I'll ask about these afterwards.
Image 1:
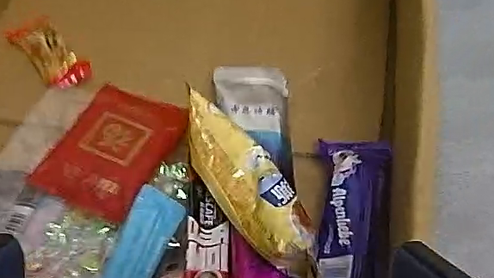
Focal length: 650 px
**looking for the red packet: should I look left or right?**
left

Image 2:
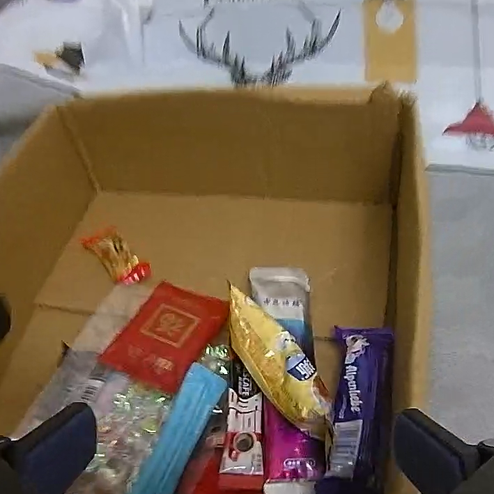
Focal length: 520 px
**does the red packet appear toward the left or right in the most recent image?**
left

